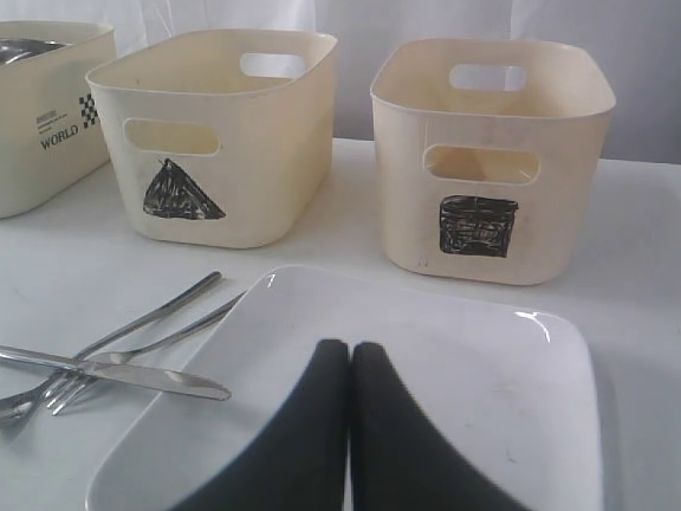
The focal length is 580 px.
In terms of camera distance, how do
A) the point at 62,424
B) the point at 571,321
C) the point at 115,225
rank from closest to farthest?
the point at 62,424 → the point at 571,321 → the point at 115,225

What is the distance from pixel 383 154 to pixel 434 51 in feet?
0.628

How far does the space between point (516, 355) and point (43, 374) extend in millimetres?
306

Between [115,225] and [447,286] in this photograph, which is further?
[115,225]

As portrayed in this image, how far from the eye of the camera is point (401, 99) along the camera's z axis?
515 mm

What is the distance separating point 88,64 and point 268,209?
285mm

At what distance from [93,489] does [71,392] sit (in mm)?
111

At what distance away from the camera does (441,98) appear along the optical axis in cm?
57.6

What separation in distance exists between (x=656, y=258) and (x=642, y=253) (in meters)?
0.011

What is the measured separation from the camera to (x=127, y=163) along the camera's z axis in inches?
18.67

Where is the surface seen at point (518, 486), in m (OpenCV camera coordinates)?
(0.090, 0.116, 0.301)

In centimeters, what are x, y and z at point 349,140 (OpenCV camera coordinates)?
(1.1, -14.6, 73.0)

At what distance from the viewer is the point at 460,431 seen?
0.332 meters

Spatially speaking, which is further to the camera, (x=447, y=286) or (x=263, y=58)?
(x=263, y=58)

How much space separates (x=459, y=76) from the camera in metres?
0.624

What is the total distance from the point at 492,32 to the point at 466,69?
0.170ft

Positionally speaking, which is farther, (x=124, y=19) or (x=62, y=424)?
(x=124, y=19)

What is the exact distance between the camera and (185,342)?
0.410 m

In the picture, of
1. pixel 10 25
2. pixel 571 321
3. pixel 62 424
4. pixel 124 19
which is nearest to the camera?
pixel 62 424

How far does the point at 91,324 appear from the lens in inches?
17.08

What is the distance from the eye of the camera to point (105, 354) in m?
0.402

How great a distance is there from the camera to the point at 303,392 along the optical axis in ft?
0.308

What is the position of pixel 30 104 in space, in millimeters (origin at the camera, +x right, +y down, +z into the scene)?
(-292, -142, 552)
